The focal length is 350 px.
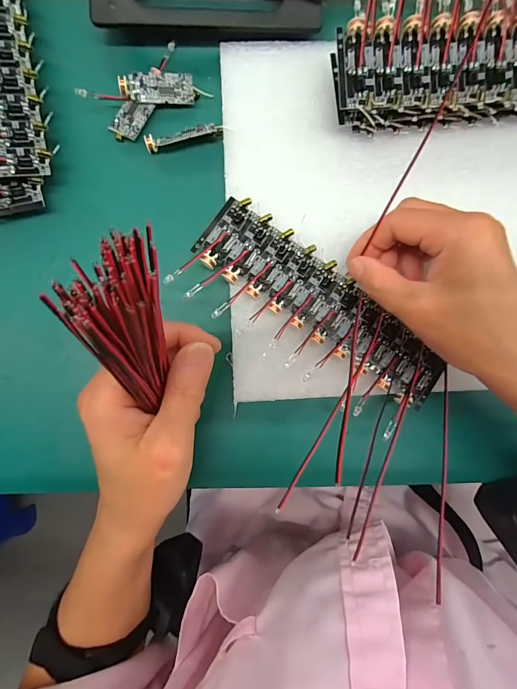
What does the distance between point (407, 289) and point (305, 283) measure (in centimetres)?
6.1

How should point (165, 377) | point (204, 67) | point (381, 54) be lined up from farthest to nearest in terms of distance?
1. point (204, 67)
2. point (381, 54)
3. point (165, 377)

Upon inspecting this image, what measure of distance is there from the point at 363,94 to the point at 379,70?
1.6 centimetres

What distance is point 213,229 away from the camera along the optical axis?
20.8 cm

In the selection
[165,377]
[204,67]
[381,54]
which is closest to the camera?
[165,377]

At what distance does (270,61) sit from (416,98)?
0.090 metres

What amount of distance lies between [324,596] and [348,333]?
143 millimetres

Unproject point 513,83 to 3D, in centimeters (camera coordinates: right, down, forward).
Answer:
(14.2, -14.6, 19.8)

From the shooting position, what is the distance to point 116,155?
216 mm

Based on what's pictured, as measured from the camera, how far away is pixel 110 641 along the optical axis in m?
0.206

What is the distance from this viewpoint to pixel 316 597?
0.615ft

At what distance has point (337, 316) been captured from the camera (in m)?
0.211

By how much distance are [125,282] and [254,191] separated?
0.139m

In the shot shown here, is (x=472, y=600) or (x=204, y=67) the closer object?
(x=472, y=600)

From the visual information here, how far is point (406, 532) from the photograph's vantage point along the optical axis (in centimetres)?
32.6

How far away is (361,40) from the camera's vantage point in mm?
190

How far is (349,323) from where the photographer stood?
0.693 ft

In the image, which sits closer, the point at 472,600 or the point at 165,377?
the point at 165,377

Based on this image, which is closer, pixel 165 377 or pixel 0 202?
pixel 165 377

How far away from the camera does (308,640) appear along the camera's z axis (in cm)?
16.9

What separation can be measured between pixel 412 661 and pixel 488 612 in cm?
5.6

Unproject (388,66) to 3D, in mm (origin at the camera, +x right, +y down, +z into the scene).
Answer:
(71, -152, 194)

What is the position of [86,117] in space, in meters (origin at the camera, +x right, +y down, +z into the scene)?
(-0.101, -0.134, 0.209)
